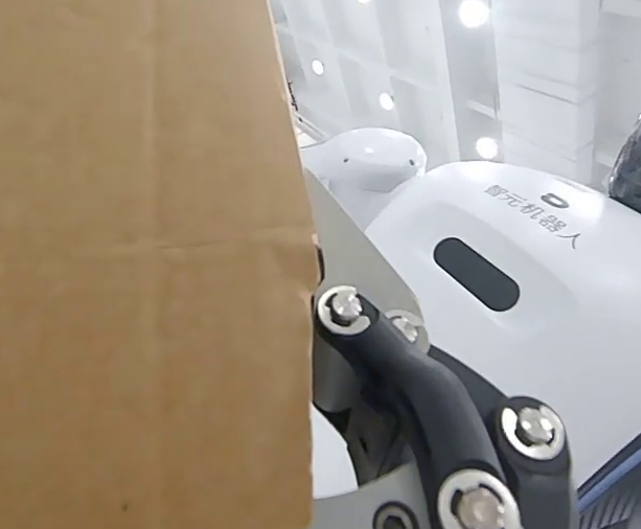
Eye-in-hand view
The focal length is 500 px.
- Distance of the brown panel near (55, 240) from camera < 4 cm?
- nope
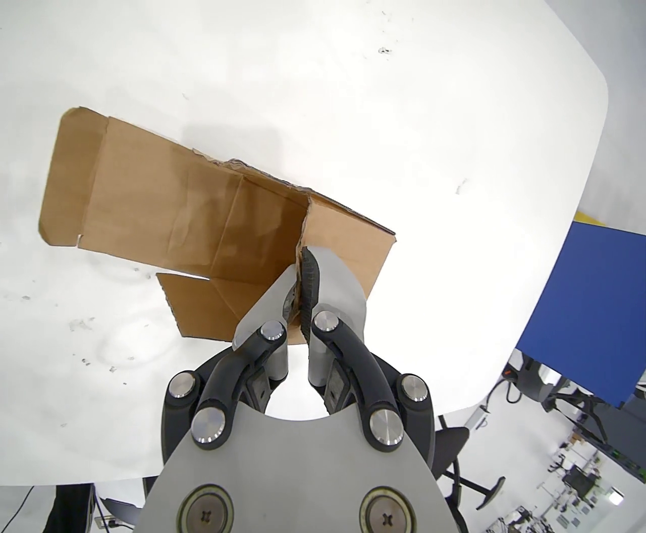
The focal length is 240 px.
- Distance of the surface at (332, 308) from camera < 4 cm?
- nope
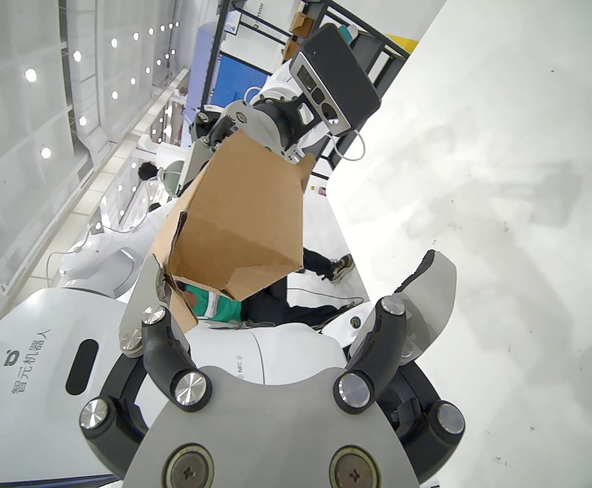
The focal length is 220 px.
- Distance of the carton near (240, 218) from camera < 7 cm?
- nope
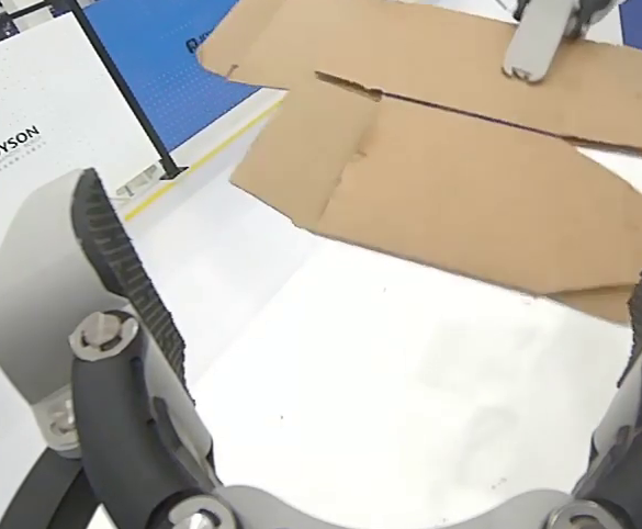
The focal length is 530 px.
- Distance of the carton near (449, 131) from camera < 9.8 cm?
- nope
